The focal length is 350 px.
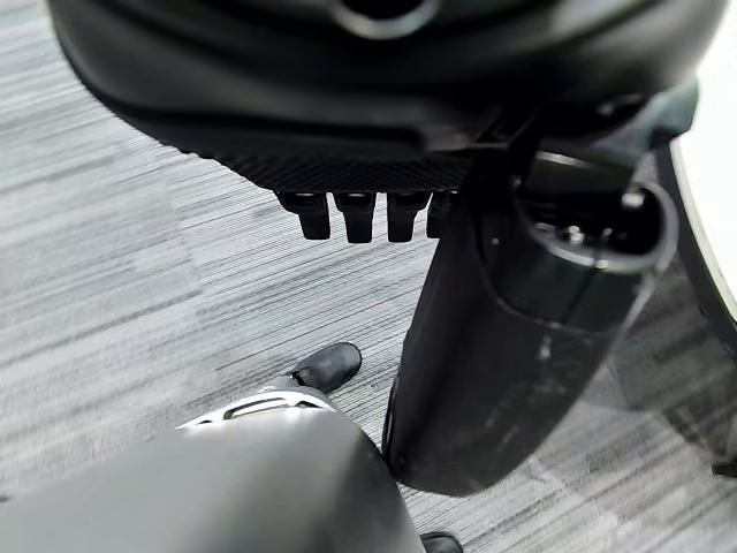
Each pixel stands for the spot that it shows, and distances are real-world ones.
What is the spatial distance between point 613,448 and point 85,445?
0.851m

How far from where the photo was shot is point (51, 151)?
610 mm

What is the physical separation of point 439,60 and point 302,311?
0.577 m

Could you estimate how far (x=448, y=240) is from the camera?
67mm

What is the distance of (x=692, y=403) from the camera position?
2.123 feet

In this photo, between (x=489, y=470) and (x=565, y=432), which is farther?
(x=565, y=432)

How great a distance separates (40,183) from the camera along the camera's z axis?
596 millimetres

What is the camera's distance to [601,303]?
47 mm

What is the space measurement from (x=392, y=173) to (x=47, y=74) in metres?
0.924

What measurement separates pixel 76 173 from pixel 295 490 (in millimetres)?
769

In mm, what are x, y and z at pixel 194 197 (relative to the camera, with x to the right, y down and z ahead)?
(-342, -161, 622)

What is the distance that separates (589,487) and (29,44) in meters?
1.301

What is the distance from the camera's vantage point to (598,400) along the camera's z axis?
622mm

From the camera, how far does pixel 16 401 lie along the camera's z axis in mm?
522

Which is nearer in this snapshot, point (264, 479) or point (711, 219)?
point (264, 479)

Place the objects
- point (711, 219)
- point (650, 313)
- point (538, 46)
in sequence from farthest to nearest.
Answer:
1. point (650, 313)
2. point (711, 219)
3. point (538, 46)

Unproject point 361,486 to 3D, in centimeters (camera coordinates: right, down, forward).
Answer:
(-0.8, 5.9, 10.4)

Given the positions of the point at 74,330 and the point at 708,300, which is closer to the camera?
the point at 708,300

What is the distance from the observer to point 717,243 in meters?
0.293

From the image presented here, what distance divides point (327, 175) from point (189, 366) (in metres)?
0.585

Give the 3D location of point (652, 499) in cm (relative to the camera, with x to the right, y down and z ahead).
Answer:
(45.5, 36.2, 59.9)

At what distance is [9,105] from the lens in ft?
2.025

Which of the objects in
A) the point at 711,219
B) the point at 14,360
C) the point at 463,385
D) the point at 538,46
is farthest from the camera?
the point at 14,360
